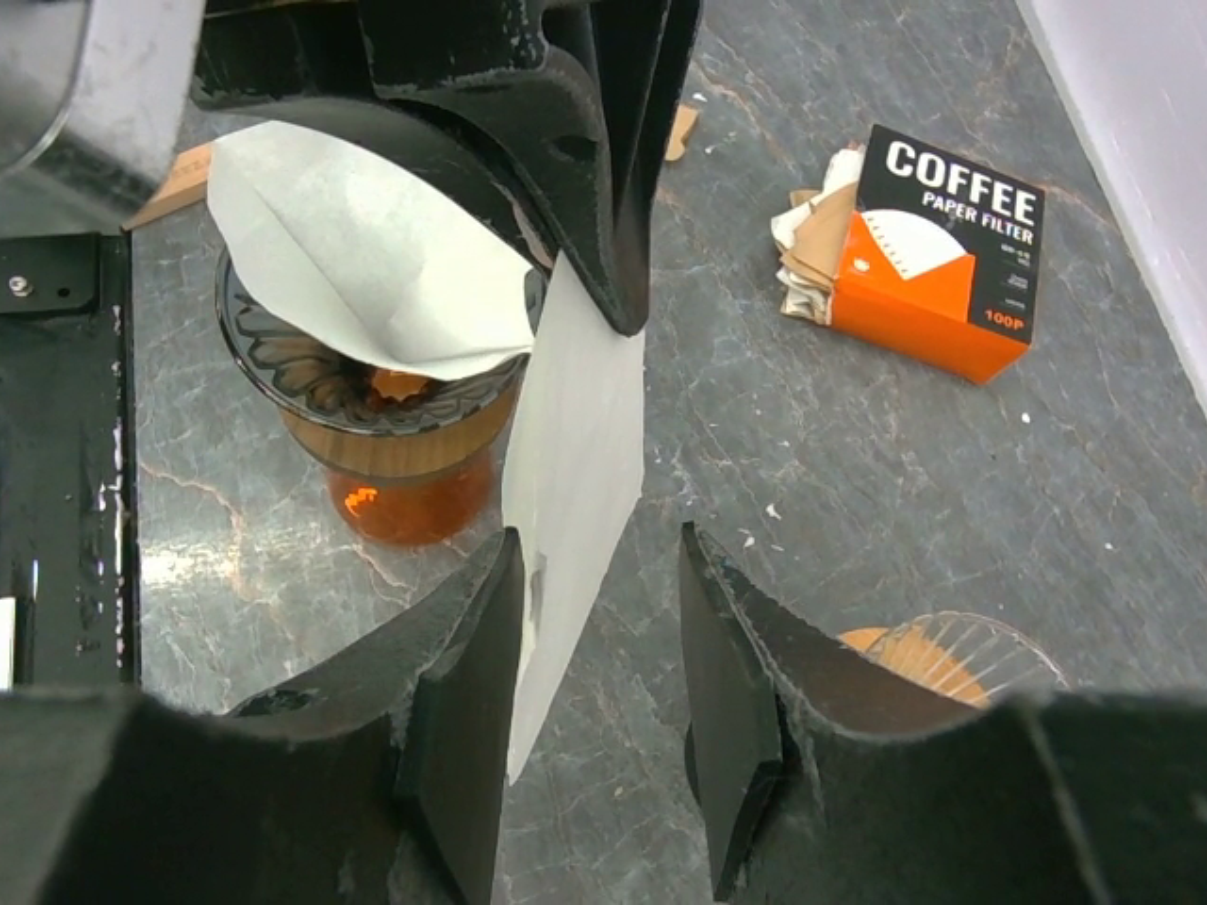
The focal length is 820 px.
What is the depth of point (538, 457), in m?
0.164
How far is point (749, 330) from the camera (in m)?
0.535
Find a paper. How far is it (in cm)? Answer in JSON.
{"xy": [370, 263], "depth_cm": 30.3}
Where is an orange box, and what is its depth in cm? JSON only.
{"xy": [932, 296], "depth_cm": 50.6}
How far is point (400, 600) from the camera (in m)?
0.436
